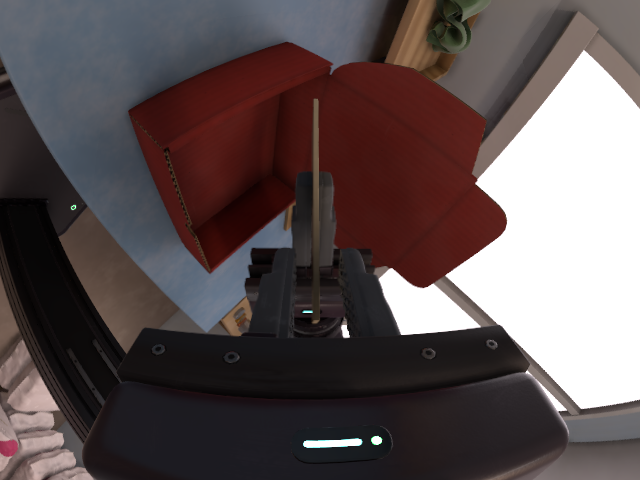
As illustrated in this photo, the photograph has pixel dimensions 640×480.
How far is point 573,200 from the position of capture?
45.4 cm

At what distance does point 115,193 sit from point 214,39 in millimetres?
154

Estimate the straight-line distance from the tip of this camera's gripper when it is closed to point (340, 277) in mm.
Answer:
16

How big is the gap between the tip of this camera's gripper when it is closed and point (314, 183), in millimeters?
46

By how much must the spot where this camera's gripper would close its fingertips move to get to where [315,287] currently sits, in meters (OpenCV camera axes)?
(-0.001, 0.011, -0.017)

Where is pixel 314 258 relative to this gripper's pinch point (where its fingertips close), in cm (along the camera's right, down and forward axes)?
(-0.1, -0.4, -1.2)

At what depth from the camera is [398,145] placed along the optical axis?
0.815 feet

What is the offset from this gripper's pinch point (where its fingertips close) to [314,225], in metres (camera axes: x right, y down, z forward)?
(-0.002, -0.021, -0.007)

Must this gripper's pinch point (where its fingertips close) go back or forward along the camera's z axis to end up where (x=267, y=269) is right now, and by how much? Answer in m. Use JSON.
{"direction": "forward", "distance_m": 0.083}

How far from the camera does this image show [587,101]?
0.322 metres

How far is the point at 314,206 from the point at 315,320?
62 millimetres

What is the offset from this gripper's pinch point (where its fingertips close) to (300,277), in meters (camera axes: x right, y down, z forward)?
(-0.015, 0.018, 0.074)

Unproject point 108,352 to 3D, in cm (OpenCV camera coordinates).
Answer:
(-39.2, 20.9, 41.3)

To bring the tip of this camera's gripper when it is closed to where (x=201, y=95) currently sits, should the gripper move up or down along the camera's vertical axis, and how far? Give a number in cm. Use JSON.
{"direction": "up", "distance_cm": 11.9}

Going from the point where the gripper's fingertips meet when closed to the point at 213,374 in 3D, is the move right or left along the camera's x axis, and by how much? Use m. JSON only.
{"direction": "left", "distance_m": 0.024}

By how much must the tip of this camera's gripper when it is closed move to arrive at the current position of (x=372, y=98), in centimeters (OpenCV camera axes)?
(4.7, -13.7, 6.9)

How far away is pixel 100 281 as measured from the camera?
1275 mm

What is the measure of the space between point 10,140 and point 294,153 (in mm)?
664

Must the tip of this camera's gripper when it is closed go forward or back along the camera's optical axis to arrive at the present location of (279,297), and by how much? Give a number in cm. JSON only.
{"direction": "back", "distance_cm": 5.0}

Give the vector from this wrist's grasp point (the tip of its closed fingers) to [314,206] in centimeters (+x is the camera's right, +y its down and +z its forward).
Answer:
(-0.2, -3.2, -0.3)
